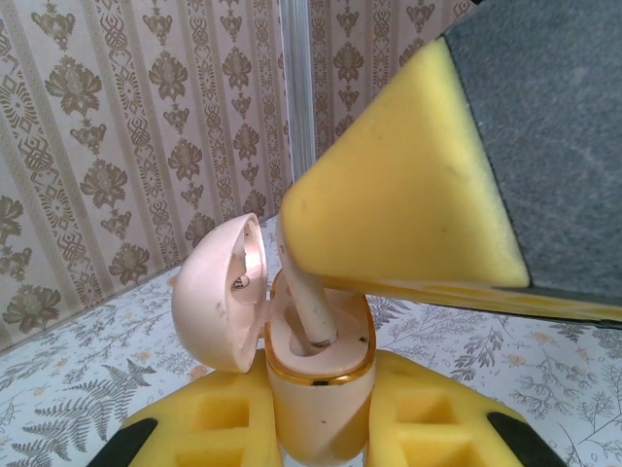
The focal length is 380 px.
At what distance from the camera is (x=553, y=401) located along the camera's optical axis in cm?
37.1

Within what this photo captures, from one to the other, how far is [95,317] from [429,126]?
0.592 meters

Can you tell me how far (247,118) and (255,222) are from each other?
68.2 centimetres

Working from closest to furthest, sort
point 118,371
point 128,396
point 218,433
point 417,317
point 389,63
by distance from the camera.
point 218,433, point 128,396, point 118,371, point 417,317, point 389,63

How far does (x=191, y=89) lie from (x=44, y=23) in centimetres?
21.4

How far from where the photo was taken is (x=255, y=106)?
747mm

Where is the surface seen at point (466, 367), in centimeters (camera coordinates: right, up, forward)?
(16.7, -14.7, 41.5)

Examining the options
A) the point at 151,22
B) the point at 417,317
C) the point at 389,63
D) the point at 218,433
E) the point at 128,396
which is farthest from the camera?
the point at 389,63

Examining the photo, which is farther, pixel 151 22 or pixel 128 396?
pixel 151 22

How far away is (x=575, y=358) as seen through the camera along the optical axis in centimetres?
41.8

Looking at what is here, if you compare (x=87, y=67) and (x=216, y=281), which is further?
(x=87, y=67)

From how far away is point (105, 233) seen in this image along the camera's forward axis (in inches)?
22.62

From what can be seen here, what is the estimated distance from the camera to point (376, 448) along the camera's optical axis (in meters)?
0.056

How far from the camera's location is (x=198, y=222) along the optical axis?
2.316ft

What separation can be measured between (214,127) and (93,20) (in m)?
0.236

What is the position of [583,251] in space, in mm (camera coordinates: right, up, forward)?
(30, -2, 41)

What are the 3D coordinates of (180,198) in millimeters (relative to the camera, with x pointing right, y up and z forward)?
(-235, 62, 664)

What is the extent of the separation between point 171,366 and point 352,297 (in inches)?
16.39

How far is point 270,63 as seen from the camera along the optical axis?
752 millimetres

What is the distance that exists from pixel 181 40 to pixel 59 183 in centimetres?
28.7

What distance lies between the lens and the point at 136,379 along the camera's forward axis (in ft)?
1.387

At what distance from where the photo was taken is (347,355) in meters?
0.068

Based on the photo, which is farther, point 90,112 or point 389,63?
point 389,63
